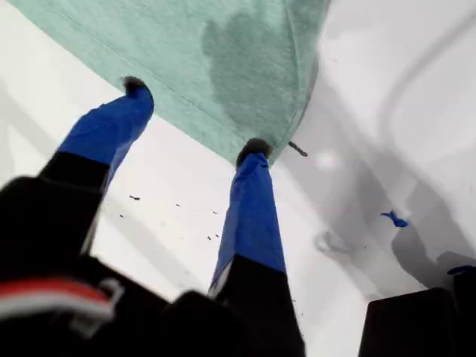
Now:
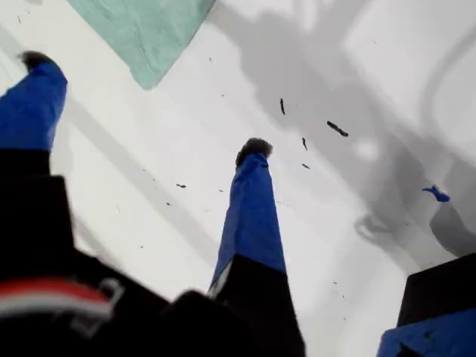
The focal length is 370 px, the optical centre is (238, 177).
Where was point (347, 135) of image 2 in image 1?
[307, 154]
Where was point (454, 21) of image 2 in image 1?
[418, 37]
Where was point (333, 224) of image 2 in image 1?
[294, 242]
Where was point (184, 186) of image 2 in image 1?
[138, 198]
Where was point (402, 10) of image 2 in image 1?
[364, 23]
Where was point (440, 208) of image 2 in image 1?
[400, 230]
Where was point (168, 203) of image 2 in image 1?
[121, 215]
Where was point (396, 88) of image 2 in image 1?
[358, 105]
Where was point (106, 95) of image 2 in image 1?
[48, 98]
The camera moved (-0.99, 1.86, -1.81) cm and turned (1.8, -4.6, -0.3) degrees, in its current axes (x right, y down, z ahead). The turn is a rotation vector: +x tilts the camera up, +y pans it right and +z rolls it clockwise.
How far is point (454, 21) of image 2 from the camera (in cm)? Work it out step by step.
Same point in image 1: (418, 37)
Lens distortion: small
Corrected for the turn = (418, 37) rotated by (-1.8, 4.6, 0.3) degrees = (455, 45)
Shift in y = 45 − 21 = 24 px
Pixels from centre = 45 − 177 = -132 px
Depth = (focal length × move down − pixels from centre × move ahead) ÷ shift = (370 × 1.86 − (-132) × (-1.81)) ÷ 24 = (688.2 − 238.92) ÷ 24 = 449.28 ÷ 24 = 18.7 cm
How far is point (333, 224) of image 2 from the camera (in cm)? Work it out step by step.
Same point in image 1: (294, 242)
Lens distortion: small
Corrected for the turn = (294, 242) rotated by (-1.8, 4.6, 0.3) degrees = (325, 256)
Shift in y = 256 − 224 = 32 px
Pixels from centre = 256 − 177 = 79 px
Depth = (focal length × move down − pixels from centre × move ahead) ÷ shift = (370 × 1.86 − 79 × (-1.81)) ÷ 32 = (688.2 − (-142.99)) ÷ 32 = 831.19 ÷ 32 = 26.0 cm
